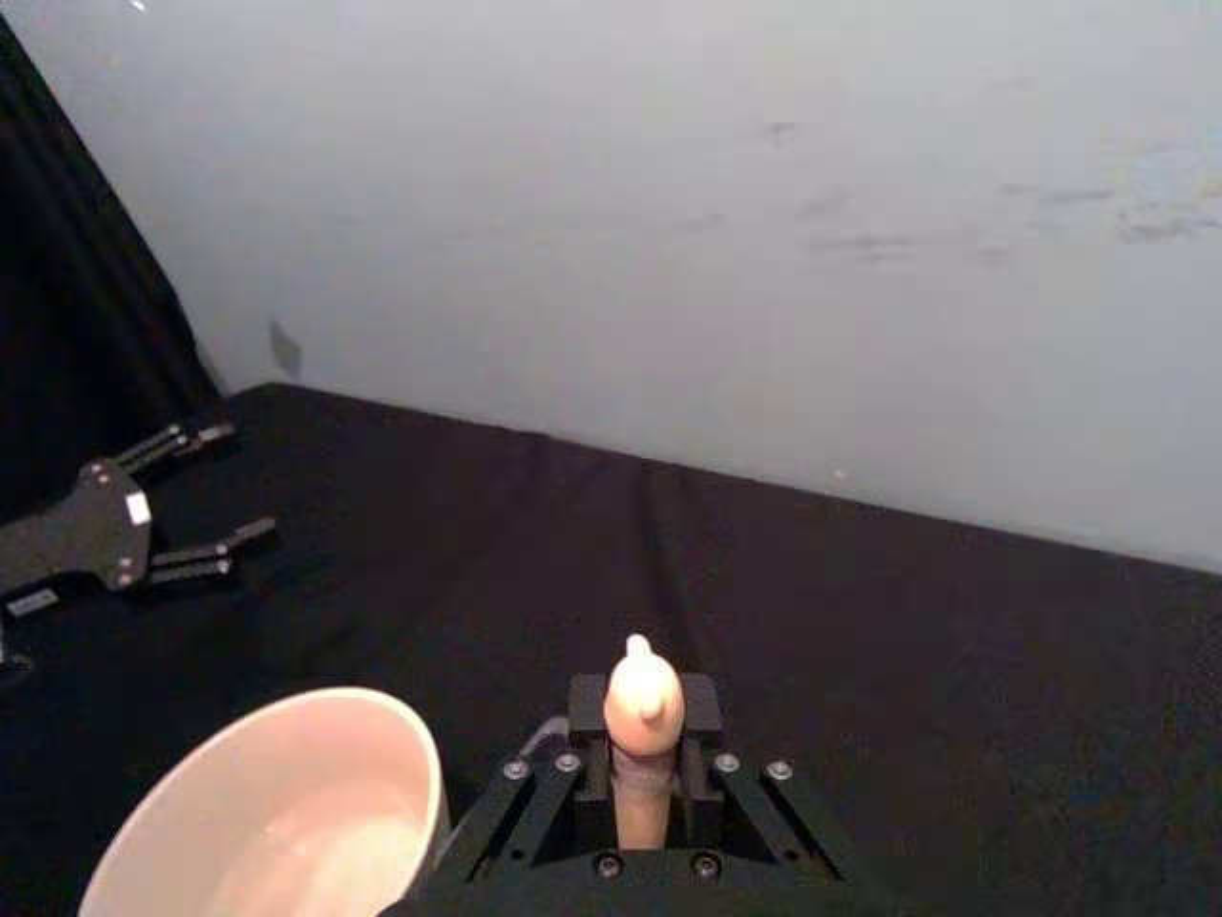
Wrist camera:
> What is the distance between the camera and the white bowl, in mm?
328 mm.
